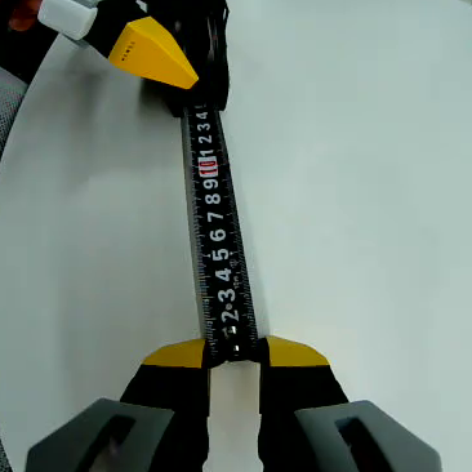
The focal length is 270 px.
(1) Please work out how wide the tape measure at pixel (x=223, y=286) is. Roughly is fine.
Solution: 22 mm
(2) In this picture, how far from the camera is the tape measure at pixel (x=223, y=286)? Roughly is fine.
Solution: 114 mm
